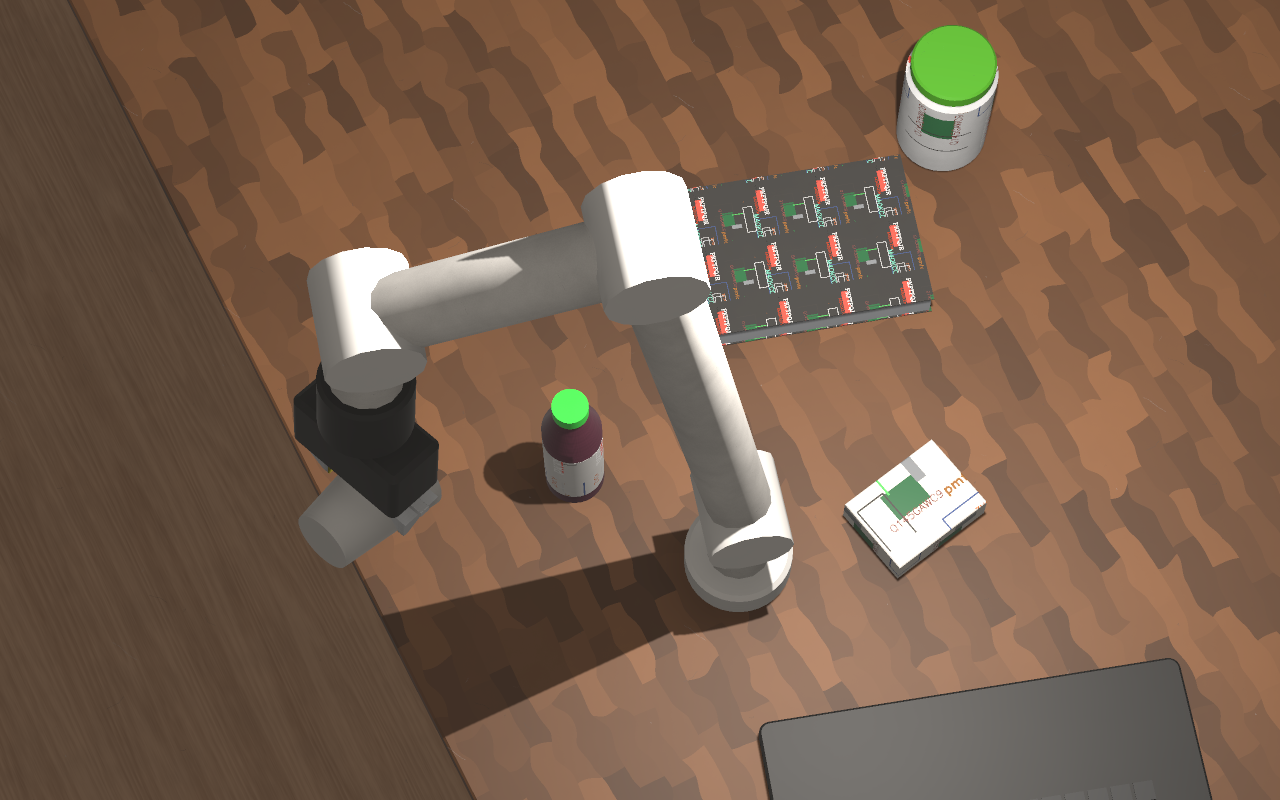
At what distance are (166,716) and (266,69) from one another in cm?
101.5

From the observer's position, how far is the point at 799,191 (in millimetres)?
2598

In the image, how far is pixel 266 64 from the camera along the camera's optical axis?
2.68m

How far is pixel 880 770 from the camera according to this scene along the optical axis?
241.6 cm

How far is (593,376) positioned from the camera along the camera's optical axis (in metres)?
2.56

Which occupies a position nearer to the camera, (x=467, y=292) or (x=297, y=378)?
(x=467, y=292)

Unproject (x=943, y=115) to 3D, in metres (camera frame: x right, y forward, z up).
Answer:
(0.259, 2.531, 0.243)

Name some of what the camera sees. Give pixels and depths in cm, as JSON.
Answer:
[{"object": "jar", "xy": [947, 98], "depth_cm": 251.1}, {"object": "box", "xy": [914, 508], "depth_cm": 248.4}]

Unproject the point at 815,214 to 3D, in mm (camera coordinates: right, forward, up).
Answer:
(153, 2589, 162)

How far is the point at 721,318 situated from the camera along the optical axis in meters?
2.55

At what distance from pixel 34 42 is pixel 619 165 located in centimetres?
136.2

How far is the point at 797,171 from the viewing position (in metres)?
2.60

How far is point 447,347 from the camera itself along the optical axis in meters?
2.57

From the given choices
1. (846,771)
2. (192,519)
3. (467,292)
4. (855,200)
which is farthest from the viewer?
(192,519)

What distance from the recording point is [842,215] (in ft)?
8.49

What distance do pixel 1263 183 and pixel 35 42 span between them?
1751 millimetres

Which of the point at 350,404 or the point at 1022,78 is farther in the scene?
the point at 1022,78

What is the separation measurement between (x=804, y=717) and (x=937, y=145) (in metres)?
0.52
